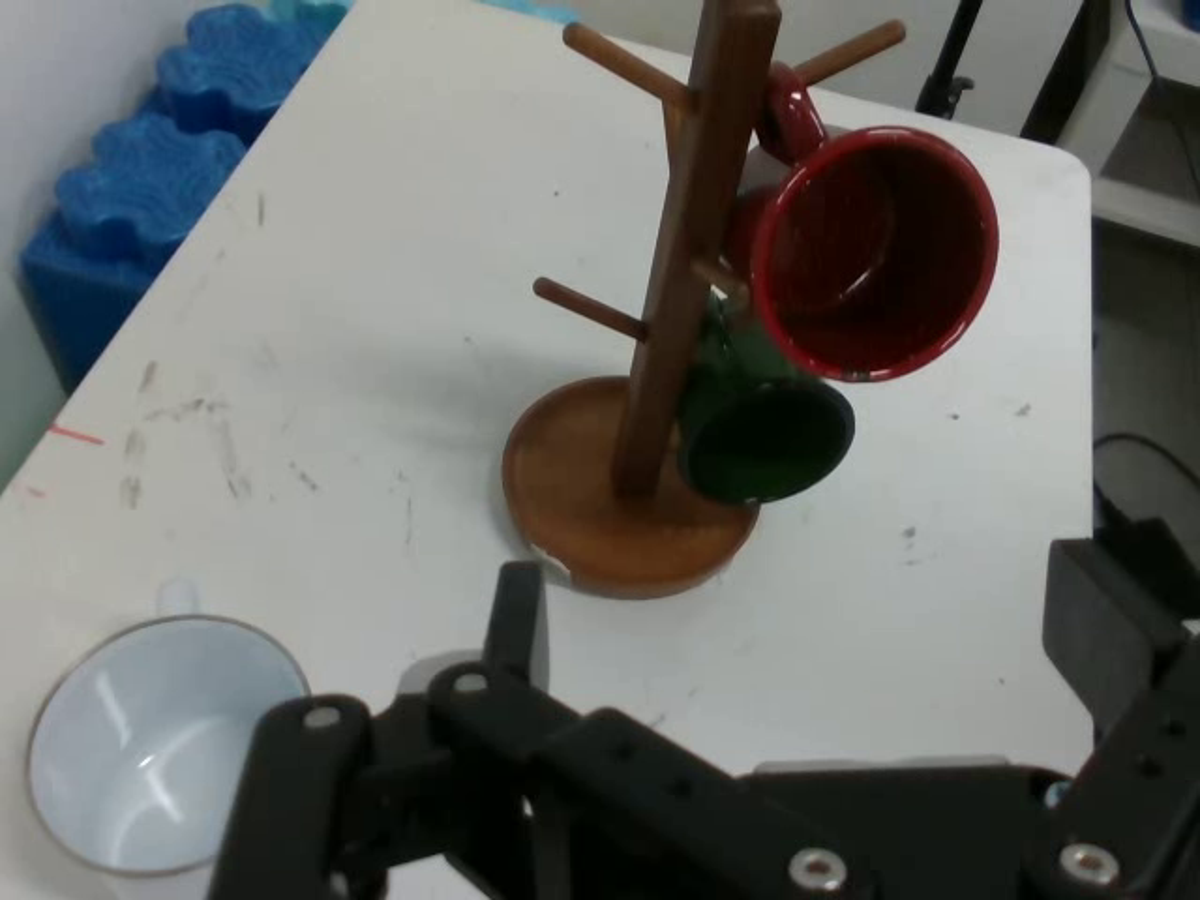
(1) How broad is the red mug, in millimetres? Number only.
Solution: 102
(2) What's the z-distance of the red mug from the camera, in millimetres? Number only.
Solution: 526
(3) How far does the wooden mug tree lie from the point of view of this shot, in millimetres? Number only.
Solution: 630
